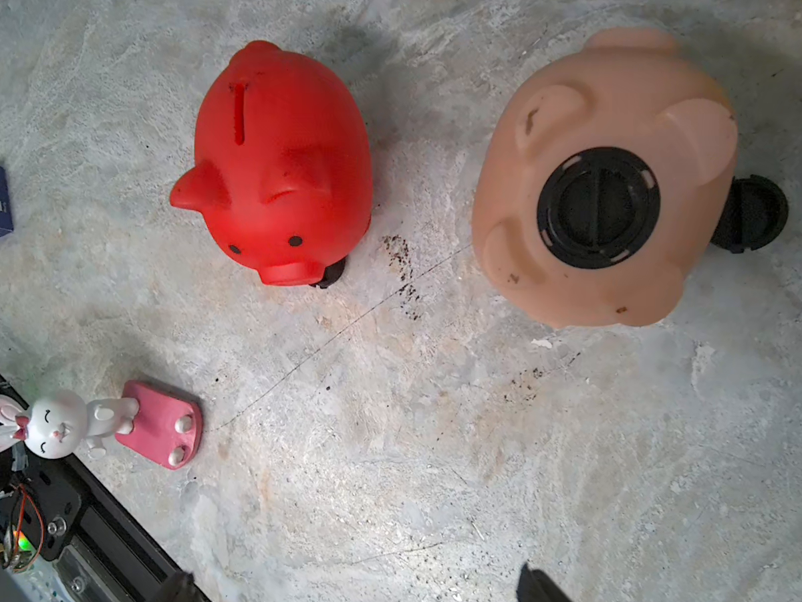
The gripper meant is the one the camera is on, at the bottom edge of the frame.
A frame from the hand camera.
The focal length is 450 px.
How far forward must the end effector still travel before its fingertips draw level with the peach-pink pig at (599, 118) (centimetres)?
12.8 centimetres

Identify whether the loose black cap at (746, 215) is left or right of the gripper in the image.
right

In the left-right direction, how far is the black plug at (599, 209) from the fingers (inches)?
right by 3.9 inches

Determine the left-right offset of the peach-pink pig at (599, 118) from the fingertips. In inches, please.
right by 3.8 inches

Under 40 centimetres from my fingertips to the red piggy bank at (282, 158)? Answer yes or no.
yes

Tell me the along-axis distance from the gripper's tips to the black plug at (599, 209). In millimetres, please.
122 millimetres

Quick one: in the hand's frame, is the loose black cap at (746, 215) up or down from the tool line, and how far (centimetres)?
up by 3.6 centimetres

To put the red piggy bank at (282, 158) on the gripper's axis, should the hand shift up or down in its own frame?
up

